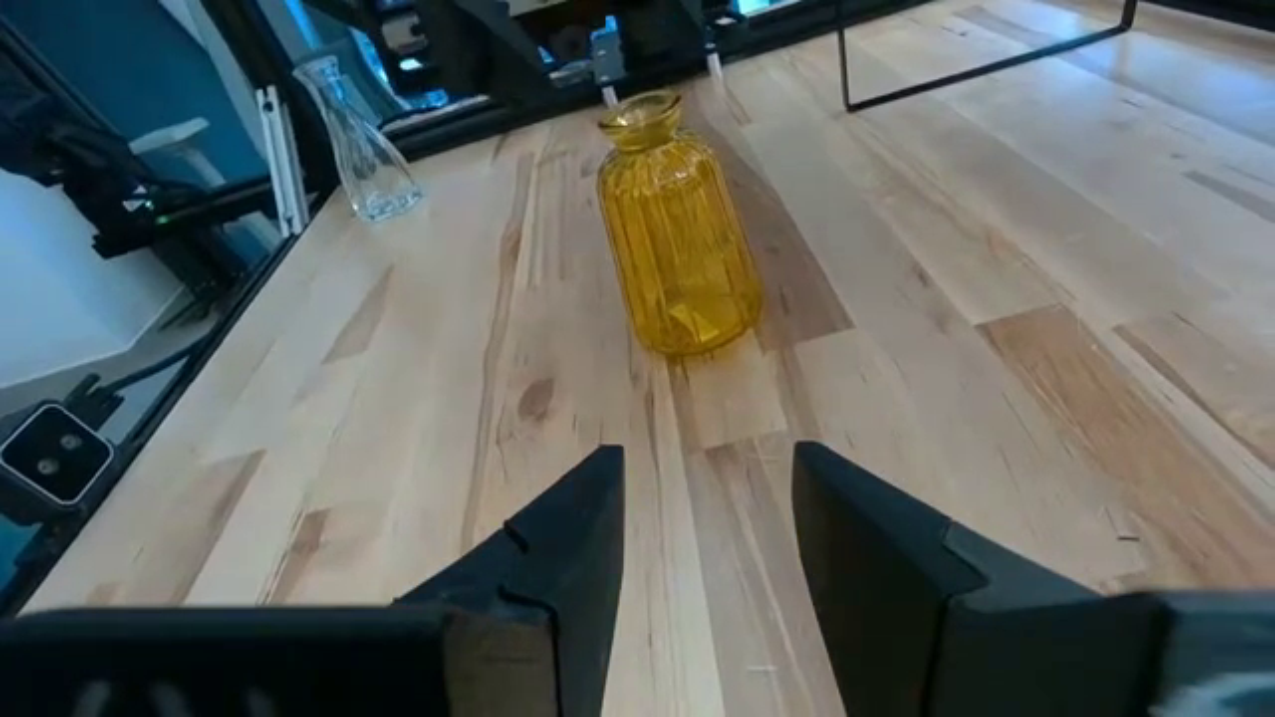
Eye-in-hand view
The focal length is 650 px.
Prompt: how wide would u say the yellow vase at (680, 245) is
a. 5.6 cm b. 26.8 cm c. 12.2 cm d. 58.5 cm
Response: a.

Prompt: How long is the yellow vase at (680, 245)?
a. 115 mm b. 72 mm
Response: a.

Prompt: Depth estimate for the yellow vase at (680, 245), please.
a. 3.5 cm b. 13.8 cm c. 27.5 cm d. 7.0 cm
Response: c.

